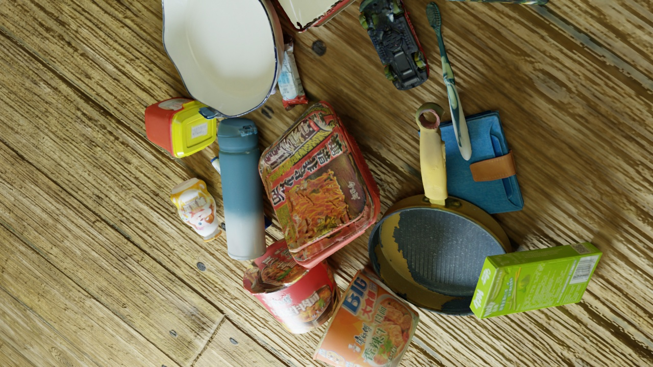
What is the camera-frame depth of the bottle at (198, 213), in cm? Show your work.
Edges: (183, 181), (214, 239)
Real size across the line of sight ≈ 11.2 cm
Apparent size = √((214 − 183)² + (239 − 181)²) = 66 px
Focal length ≈ 470 px
Distance from the camera = focal length × real size ÷ apparent size = 470 × 11.2 ÷ 66 = 79.8 cm
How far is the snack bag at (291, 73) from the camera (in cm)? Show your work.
Edges: (283, 34), (300, 104)
Real size across the line of sight ≈ 9.9 cm
Apparent size = √((300 − 283)² + (104 − 34)²) = 72 px
Distance from the camera = focal length × real size ÷ apparent size = 470 × 9.9 ÷ 72 = 64.6 cm
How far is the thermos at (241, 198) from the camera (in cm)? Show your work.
Edges: (235, 117), (248, 260)
Real size across the line of sight ≈ 22.3 cm
Apparent size = √((248 − 235)² + (260 − 117)²) = 144 px
Distance from the camera = focal length × real size ÷ apparent size = 470 × 22.3 ÷ 144 = 72.8 cm
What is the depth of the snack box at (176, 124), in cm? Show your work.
Edges: (145, 127), (217, 127)
Real size across the line of sight ≈ 11.0 cm
Apparent size = 217 − 145 = 72 px
Distance from the camera = focal length × real size ÷ apparent size = 470 × 11.0 ÷ 72 = 71.8 cm
